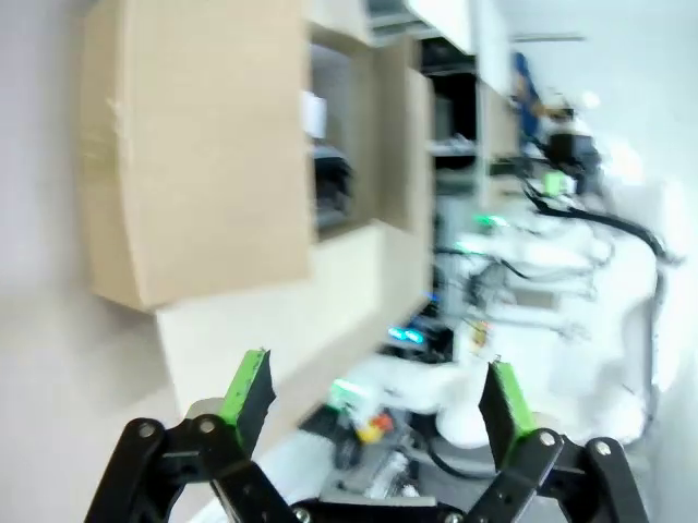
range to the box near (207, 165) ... 27.9 centimeters
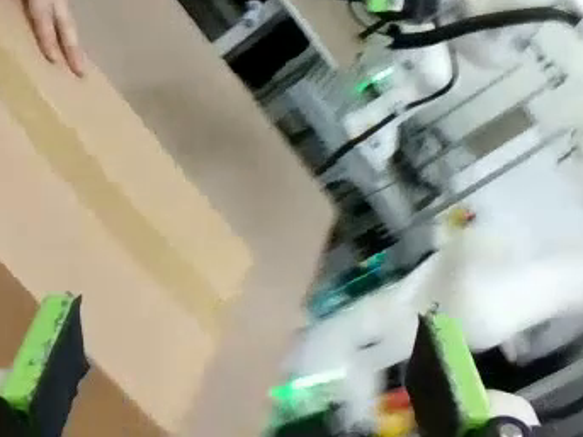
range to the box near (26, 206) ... 41.1 centimeters
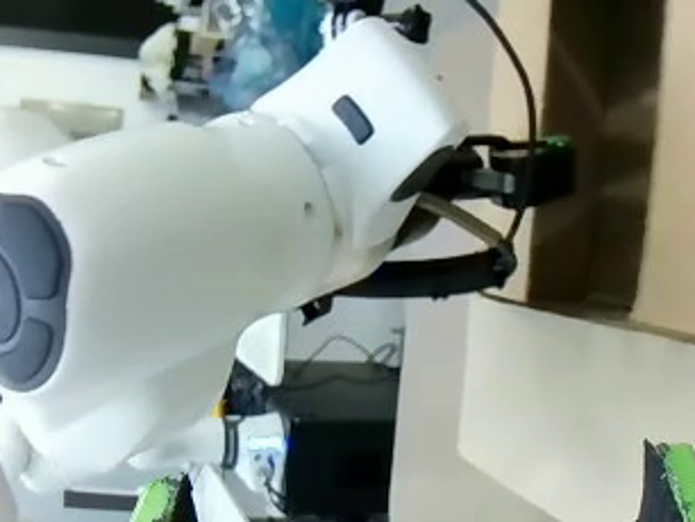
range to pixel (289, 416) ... 190.7 centimeters
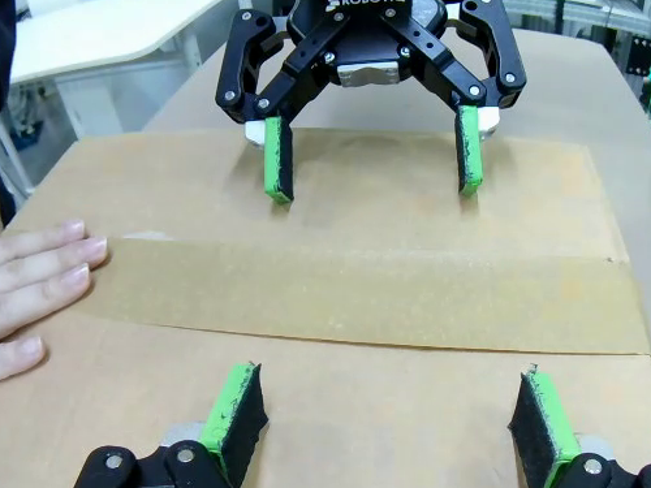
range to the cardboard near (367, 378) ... 16.3 centimeters
